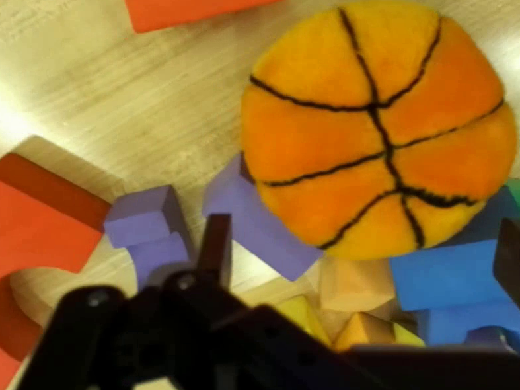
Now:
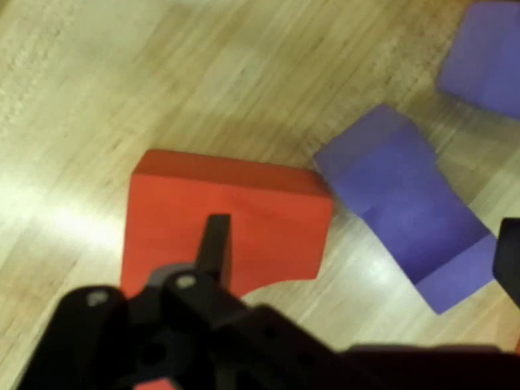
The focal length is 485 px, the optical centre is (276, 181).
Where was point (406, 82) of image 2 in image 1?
[189, 178]
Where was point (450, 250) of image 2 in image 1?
hidden
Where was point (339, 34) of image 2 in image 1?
[157, 134]
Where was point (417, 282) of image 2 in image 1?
hidden
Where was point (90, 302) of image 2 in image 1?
on the gripper
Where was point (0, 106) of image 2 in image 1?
out of view
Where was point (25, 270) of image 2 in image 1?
out of view
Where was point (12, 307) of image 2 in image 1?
out of view
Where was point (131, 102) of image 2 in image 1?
[9, 119]
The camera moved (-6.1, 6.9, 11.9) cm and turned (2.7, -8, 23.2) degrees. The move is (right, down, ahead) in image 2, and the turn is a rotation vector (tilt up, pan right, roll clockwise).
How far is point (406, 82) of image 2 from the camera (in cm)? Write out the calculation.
Match in image 1: (189, 178)
Lens distortion: small
Corrected for the turn = (189, 178) rotated by (-2.7, 8, -23.2) degrees = (266, 221)
Shift in x = 266 - 406 = -140 px
Pixels from centre = 266 - 276 = -10 px
Depth = (focal length * move right - pixels from centre * move ahead) / shift = (485 * (-6.1) - (-10) * 11.9) / (-140) = (-2958.5 - (-119)) / (-140) = -2839.5 / (-140) = 20.3 cm
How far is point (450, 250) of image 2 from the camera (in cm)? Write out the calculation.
Match in image 1: hidden, so can't triangulate
Depth ≈ 19.1 cm
